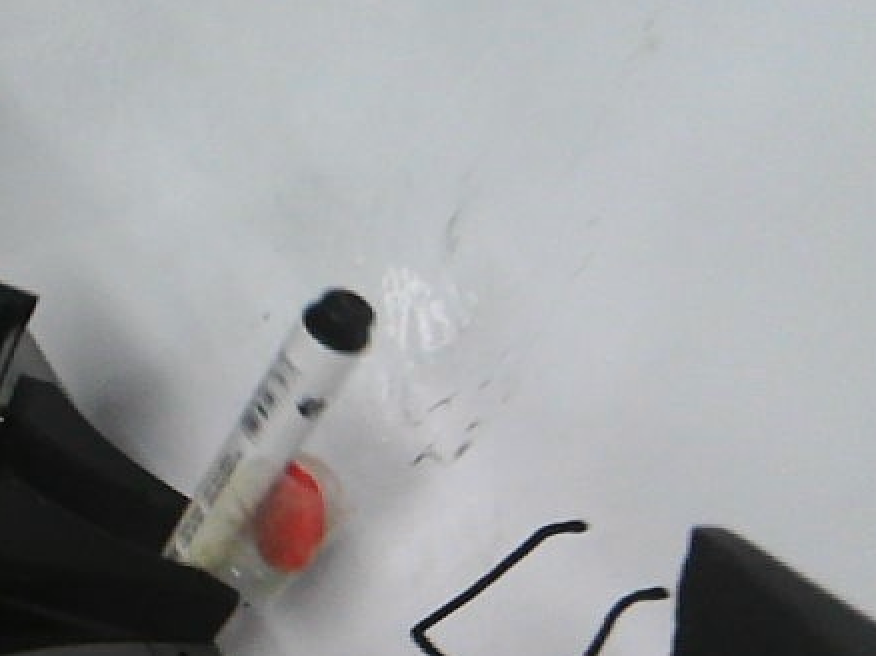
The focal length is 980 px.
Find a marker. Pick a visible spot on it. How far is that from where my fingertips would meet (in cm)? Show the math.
Where the fingertips would meet: pixel (331, 609), depth ≈ 11.7 cm
Marker: pixel (315, 359), depth ≈ 20.8 cm
Forward = object depth − fingertip depth = 20.8 − 11.7 = 9.1 cm
Right of the fingertips ≈ -0.3 cm
Down from the fingertips ≈ -2.8 cm
Distance = √(forward² + right² + down²) = √(9.1² + (-0.3)² + (-2.8)²) = 9.5 cm
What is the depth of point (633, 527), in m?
0.242
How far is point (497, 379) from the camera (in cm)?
27.3
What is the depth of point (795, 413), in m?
0.225
